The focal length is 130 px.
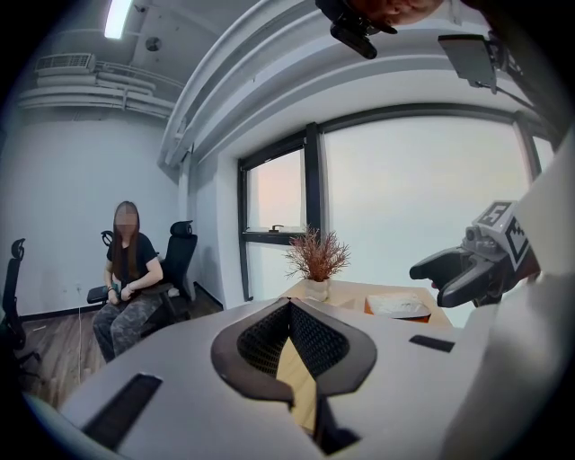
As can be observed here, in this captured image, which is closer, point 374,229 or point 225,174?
point 374,229

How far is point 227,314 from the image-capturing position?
0.294 feet

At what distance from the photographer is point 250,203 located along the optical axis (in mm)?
1452

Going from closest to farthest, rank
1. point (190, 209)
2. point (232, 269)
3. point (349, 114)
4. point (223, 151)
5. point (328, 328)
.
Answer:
point (328, 328) → point (349, 114) → point (223, 151) → point (232, 269) → point (190, 209)

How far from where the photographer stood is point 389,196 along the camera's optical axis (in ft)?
2.40

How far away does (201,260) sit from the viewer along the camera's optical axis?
5.516ft

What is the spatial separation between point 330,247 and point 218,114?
1.52 metres

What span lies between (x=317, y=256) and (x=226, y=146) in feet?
4.28

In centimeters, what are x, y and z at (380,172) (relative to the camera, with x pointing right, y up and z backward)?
(60.4, 38.4, -74.5)

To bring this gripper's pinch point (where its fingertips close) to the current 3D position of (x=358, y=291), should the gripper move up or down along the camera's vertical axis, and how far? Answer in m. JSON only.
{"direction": "down", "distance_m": 0.220}

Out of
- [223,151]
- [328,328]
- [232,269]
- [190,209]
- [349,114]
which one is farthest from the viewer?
[190,209]

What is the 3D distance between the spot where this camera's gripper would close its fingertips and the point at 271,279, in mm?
1337

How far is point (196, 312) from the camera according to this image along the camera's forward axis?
1335mm

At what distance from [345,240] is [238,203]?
115.1cm

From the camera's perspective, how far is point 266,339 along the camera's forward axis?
0.272ft

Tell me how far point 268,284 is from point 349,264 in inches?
34.57

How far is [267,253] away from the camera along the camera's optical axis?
1360 mm

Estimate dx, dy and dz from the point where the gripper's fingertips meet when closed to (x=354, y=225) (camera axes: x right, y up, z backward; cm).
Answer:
(45.4, 8.7, -77.6)

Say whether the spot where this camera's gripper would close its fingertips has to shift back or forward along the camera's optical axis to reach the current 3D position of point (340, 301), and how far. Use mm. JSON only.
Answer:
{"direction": "forward", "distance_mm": 371}

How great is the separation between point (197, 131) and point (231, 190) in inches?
27.28

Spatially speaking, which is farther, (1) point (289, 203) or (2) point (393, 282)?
(1) point (289, 203)

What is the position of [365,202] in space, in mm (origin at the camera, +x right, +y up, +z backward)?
(518, 189, -827)

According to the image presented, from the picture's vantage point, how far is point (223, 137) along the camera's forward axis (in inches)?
46.42

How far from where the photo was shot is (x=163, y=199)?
1553 millimetres

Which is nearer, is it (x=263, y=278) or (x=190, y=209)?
(x=263, y=278)

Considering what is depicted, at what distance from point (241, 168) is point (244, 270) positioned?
46.31 inches

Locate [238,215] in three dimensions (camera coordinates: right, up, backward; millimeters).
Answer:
(-549, 174, -1455)
